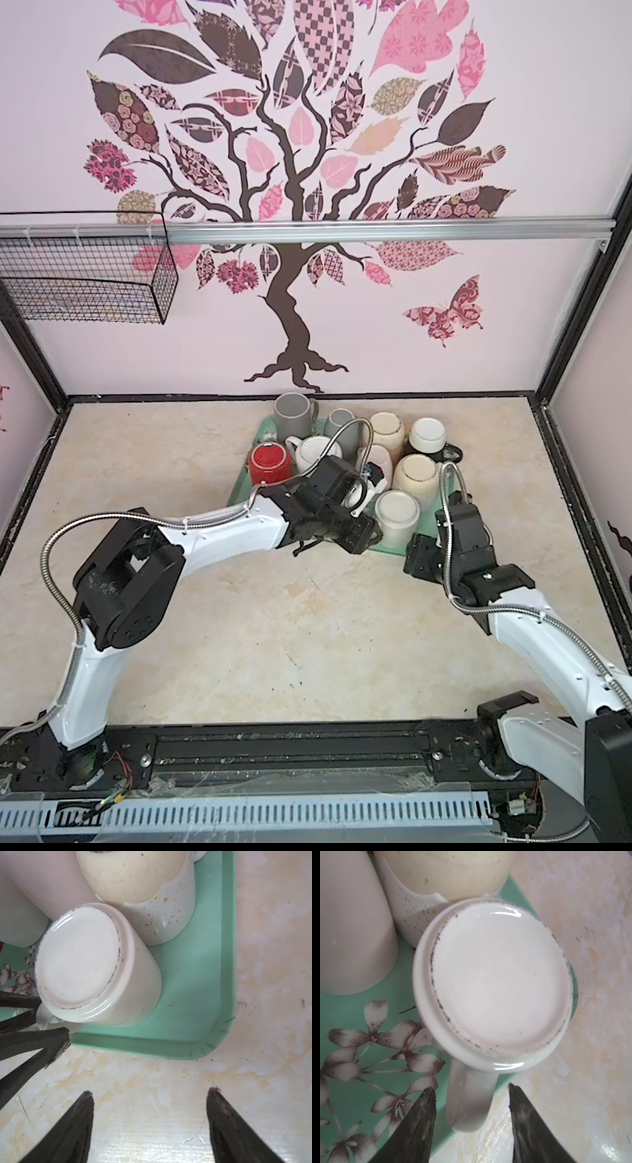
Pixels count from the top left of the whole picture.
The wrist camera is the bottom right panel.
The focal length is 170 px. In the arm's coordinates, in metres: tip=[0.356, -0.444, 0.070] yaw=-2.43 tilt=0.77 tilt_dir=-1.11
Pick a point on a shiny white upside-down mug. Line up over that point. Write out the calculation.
Shiny white upside-down mug: at (491, 980)
Going straight down, the gripper lands at: (470, 1100)
Offset right in the image ≈ 0.003 m
Offset up in the image ≈ 0.054 m
Image right, in the arm's axes = (cos(yaw), sin(yaw)) = (cos(-2.43), sin(-2.43)) = (-0.757, -0.653)
Image up, in the arm's axes = (-sin(yaw), cos(yaw)) = (0.653, -0.757)
Move = offset right × image right + offset up × image up = 0.003 × (-0.757, -0.653) + 0.054 × (0.653, -0.757) = (0.033, -0.043) m
Goal = tip + move = (0.356, -0.444) + (0.033, -0.043) = (0.389, -0.487) m
Length of the move = √(0.033² + (-0.043)²) = 0.054 m
Lined up already (within 0.02 m)? 0.054 ≥ 0.02, so no
